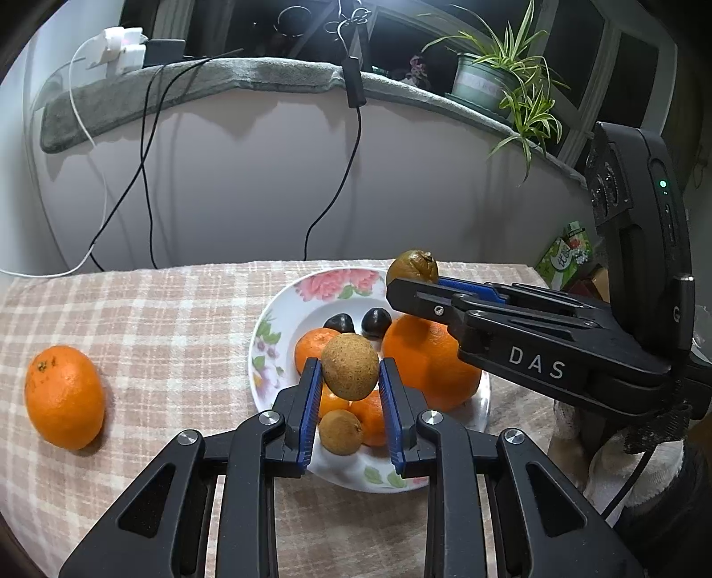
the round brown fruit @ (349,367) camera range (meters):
0.11
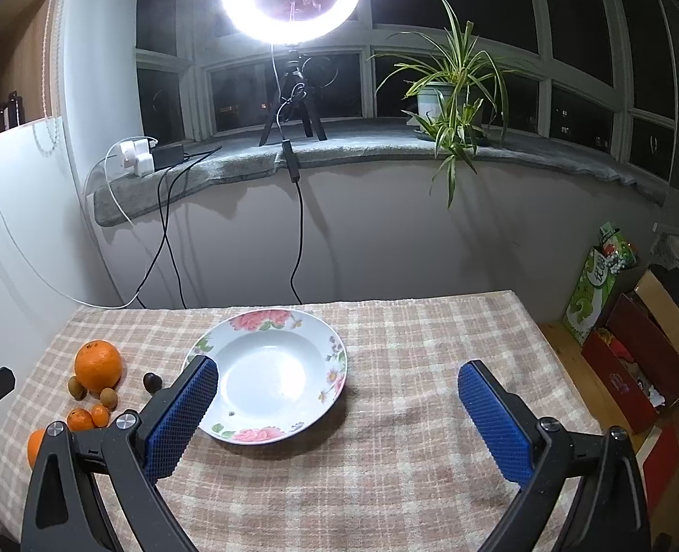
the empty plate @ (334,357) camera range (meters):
0.29
